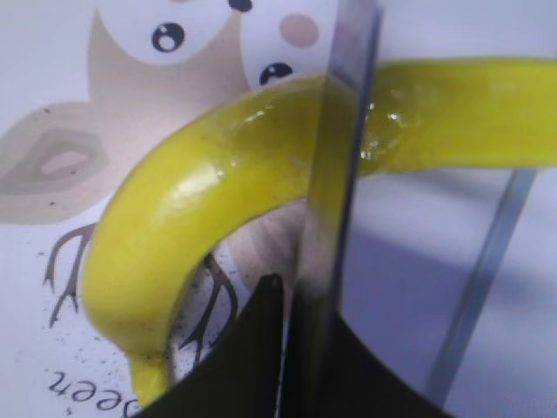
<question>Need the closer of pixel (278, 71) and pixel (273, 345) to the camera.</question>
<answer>Pixel (273, 345)</answer>
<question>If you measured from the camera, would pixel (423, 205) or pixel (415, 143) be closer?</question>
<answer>Pixel (415, 143)</answer>
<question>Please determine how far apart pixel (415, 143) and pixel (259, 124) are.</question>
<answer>4.4 cm</answer>
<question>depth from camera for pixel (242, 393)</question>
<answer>7.1 cm</answer>
